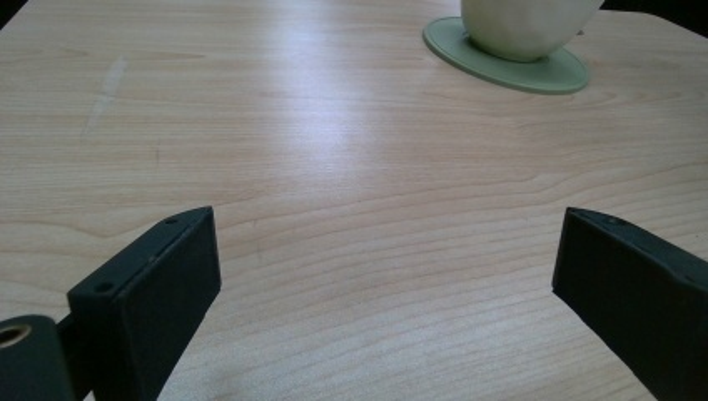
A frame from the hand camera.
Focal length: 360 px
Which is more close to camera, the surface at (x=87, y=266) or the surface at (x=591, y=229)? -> the surface at (x=591, y=229)
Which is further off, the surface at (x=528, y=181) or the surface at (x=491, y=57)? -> the surface at (x=491, y=57)
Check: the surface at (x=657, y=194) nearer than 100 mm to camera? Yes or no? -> no
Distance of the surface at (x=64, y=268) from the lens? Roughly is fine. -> 131 mm
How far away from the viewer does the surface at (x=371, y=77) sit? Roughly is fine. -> 270 mm
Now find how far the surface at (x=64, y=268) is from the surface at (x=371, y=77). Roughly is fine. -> 217 mm
